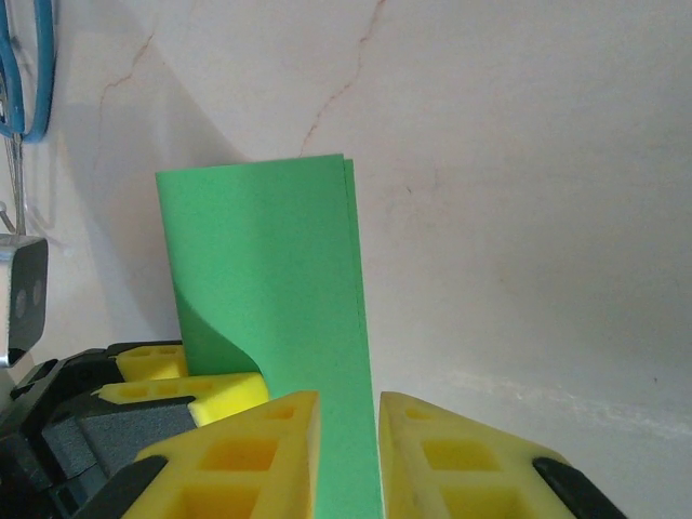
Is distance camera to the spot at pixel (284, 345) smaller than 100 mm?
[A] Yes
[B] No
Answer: B
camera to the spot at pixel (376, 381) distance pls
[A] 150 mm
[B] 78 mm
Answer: A
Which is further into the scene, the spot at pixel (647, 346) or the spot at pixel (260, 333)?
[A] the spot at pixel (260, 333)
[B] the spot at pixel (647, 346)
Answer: A
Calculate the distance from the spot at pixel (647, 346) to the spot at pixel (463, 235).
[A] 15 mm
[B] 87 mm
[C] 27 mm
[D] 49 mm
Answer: D
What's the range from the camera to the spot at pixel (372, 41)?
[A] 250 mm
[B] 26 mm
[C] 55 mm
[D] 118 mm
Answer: D
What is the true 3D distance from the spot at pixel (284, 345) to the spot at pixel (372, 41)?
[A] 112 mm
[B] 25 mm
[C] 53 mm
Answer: A
